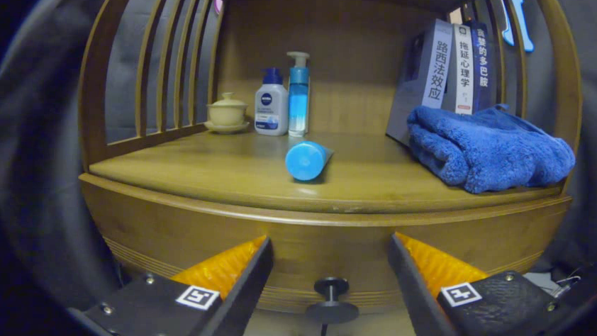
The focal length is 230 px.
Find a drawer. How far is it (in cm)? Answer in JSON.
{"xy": [327, 245], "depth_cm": 14.3}
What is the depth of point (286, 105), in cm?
43.2
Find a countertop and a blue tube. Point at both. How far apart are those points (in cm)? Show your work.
Countertop: pixel (214, 171), depth ≈ 19.4 cm
Blue tube: pixel (307, 160), depth ≈ 18.1 cm
Difference in the image plane ≈ 9.0 cm
Depth difference = 19.4 - 18.1 = 1.3 cm
Straight-line distance = sqrt(difference in the image plane^2 + depth difference^2) = sqrt(9.0^2 + 1.3^2) = 9.1 cm
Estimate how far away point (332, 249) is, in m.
0.144
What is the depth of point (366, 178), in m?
0.204
